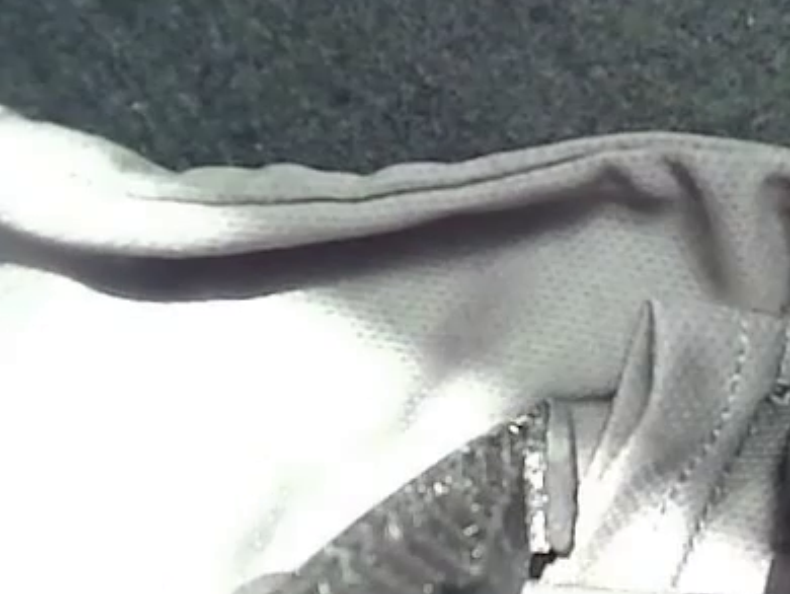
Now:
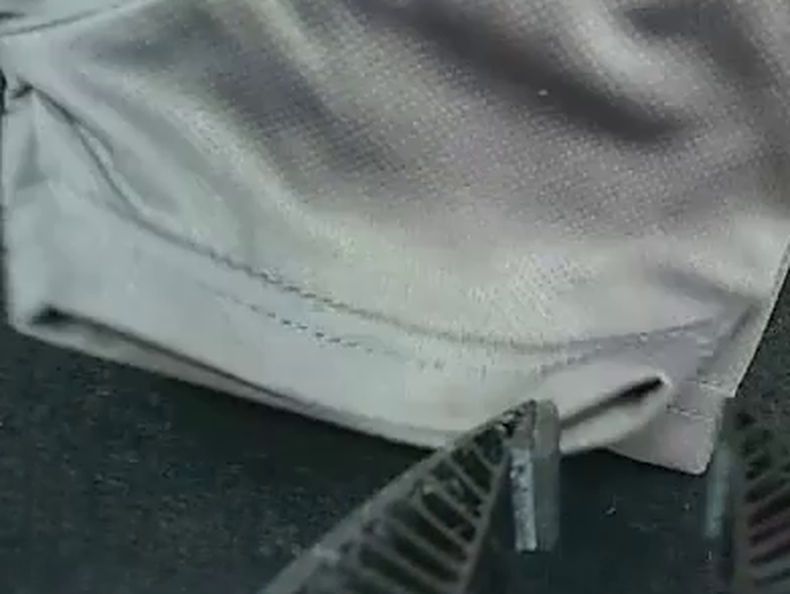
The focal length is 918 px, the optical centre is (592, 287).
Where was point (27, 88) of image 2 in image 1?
out of view
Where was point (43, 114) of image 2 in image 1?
out of view
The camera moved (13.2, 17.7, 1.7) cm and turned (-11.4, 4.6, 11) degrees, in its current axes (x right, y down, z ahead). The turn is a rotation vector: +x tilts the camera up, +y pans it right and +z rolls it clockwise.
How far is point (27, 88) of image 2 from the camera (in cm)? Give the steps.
In image 1: out of view, so can't triangulate
Estimated depth ≈ 15.1 cm
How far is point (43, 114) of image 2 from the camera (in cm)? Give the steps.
In image 1: out of view, so can't triangulate
Estimated depth ≈ 15.0 cm
